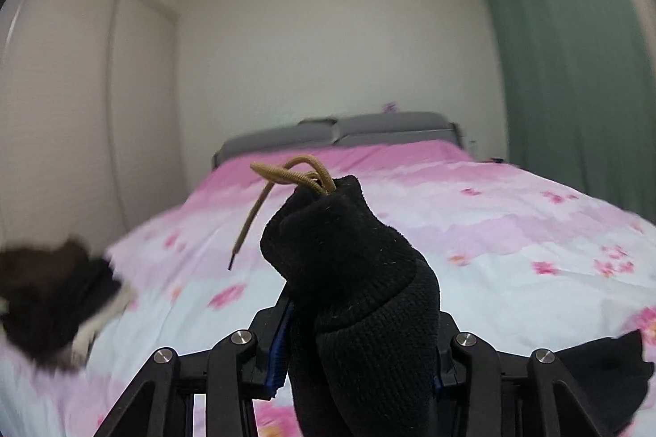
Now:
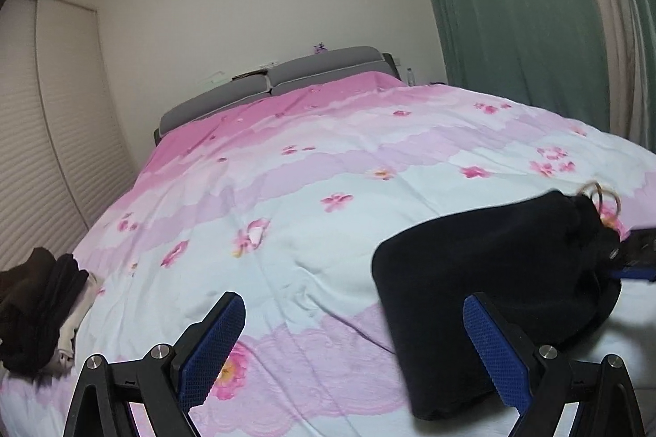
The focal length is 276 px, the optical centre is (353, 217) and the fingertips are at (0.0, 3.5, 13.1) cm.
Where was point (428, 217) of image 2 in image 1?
[499, 311]
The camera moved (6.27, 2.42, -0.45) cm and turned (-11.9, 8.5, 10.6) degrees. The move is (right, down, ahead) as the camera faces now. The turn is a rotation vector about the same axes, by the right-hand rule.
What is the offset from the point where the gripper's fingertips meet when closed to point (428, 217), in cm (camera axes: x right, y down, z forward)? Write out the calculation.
Match in image 1: (499, 311)
Lens distortion: too large to triangulate
Estimated depth ≈ 36.5 cm
Right of the camera ≈ 10.2 cm
Down from the camera ≈ 0.0 cm
Offset = (right, down, depth) - fingertips = (10.2, 0.0, 36.5) - (0.0, 3.5, 13.1) = (10.2, -3.5, 23.4) cm
Between the fingers? no
